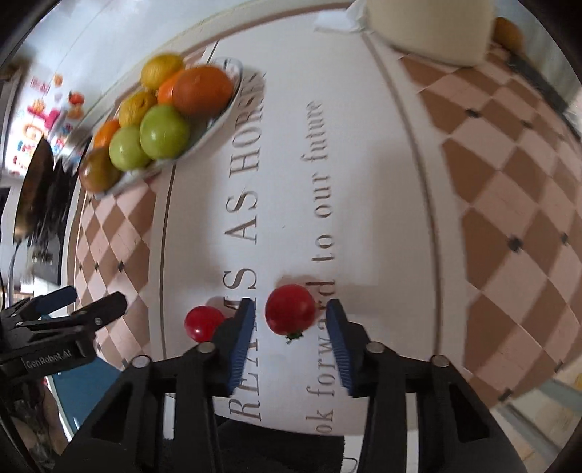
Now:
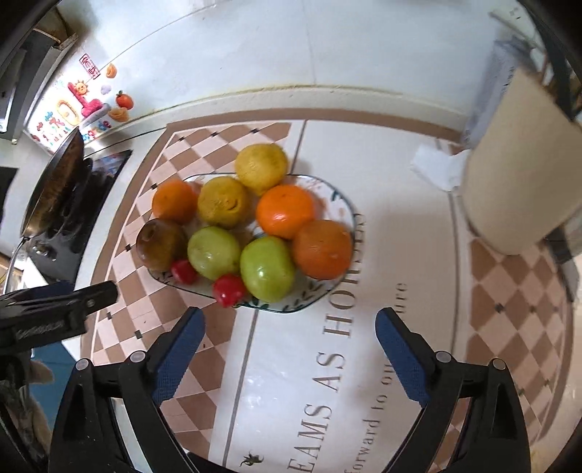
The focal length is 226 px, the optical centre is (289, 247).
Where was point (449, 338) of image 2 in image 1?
[406, 140]
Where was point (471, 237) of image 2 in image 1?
[399, 56]
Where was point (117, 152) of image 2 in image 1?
[82, 144]
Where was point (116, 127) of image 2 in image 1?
[77, 125]
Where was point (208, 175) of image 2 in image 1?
hidden
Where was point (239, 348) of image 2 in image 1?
[159, 228]
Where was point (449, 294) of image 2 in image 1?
[384, 99]
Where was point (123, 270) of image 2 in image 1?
[87, 219]
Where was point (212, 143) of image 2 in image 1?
hidden
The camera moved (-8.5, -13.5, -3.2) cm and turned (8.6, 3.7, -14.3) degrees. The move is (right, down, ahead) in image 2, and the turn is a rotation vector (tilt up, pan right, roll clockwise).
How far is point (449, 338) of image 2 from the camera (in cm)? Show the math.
Match in image 1: (406, 140)
Lens distortion: too large to triangulate
Estimated depth ~ 18.8 cm
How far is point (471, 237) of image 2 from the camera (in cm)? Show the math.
Match in image 1: (399, 56)
Lens distortion: too large to triangulate
Estimated depth ~ 22.2 cm
